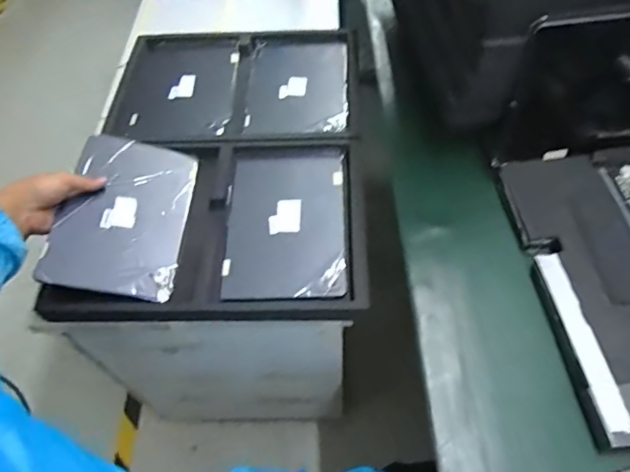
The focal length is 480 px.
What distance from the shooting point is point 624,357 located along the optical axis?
428 millimetres

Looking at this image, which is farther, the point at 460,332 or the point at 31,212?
the point at 31,212

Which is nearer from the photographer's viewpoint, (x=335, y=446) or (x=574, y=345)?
(x=574, y=345)

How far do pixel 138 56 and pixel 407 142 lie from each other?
549mm

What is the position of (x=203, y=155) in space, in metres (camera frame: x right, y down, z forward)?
(-0.174, -0.126, 0.748)

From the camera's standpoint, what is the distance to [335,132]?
29.79 inches

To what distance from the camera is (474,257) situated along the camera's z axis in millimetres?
522

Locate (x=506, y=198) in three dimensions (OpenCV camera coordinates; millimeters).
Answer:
(216, -42, 540)

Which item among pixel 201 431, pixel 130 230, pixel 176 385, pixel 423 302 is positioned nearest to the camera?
pixel 423 302

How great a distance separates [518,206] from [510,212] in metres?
0.011

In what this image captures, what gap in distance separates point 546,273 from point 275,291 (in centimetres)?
31.7

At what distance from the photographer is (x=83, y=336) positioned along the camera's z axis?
0.660 m

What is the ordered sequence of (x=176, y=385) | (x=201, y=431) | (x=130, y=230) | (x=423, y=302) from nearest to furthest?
(x=423, y=302) → (x=130, y=230) → (x=176, y=385) → (x=201, y=431)

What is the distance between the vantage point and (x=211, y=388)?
888 millimetres

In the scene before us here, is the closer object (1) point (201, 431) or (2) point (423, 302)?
(2) point (423, 302)

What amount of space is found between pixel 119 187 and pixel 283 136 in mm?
257

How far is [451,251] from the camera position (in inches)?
20.81

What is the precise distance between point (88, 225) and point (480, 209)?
0.494m

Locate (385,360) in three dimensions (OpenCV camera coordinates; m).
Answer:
(0.160, 0.282, 1.085)

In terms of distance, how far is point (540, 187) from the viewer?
0.538 meters

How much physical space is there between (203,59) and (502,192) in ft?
1.964

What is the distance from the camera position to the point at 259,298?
615 mm

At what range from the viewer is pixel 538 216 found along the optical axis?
0.520 meters
